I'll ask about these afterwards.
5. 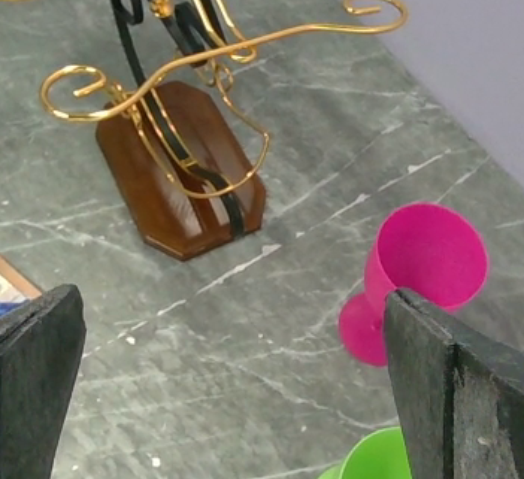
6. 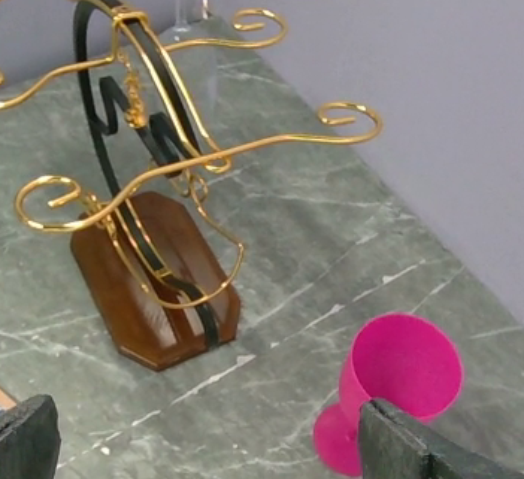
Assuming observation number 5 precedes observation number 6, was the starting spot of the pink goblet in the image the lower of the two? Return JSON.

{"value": "no"}

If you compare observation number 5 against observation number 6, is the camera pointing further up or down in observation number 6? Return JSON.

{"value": "up"}

